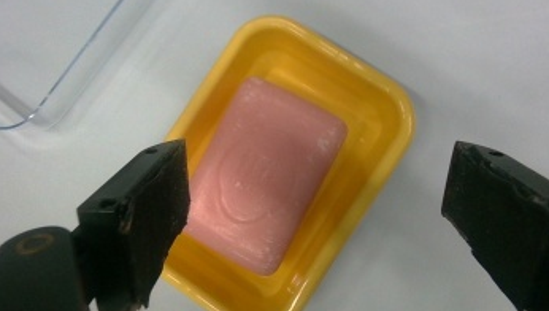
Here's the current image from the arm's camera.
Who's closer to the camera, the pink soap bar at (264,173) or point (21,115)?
the pink soap bar at (264,173)

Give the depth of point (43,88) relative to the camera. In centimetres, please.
20.0 cm

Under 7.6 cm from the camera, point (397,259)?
no

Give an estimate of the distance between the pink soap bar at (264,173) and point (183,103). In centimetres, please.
7.6 cm

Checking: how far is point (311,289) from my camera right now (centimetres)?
15.0 cm

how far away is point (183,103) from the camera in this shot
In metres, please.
0.194 m

